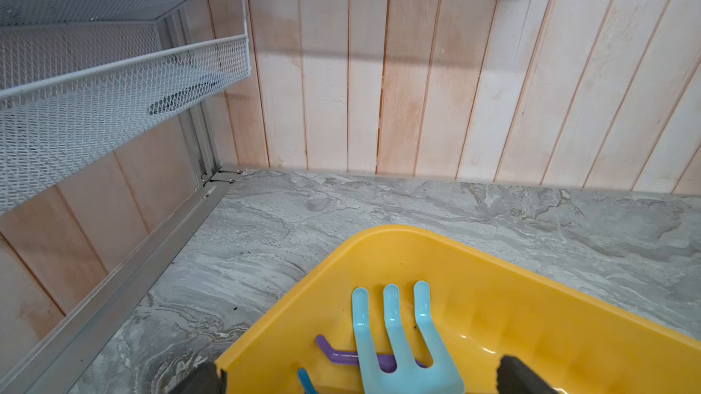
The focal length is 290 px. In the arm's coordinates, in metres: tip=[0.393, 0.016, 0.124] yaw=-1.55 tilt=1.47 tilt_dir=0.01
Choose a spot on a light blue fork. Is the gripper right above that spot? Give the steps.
Light blue fork: at (415, 391)
Spot straight below the gripper: below the image
Error right in the image ≈ 0.037 m
Error up in the image ≈ 0.040 m
Image right, in the arm's axes = (cos(yaw), sin(yaw)) = (cos(-1.55), sin(-1.55)) = (0.021, -1.000)
Image up, in the arm's axes = (-sin(yaw), cos(yaw)) = (1.000, 0.021)
Move = error right × image right + error up × image up = 0.037 × (0.021, -1.000) + 0.040 × (1.000, 0.021) = (0.041, -0.036) m
Target = tip + move = (0.393, 0.016) + (0.041, -0.036) = (0.434, -0.020) m
Length of the move = √(0.041² + (-0.036)²) = 0.055 m
Lined up (within 0.02 m)? 0.055 ≥ 0.02, so no
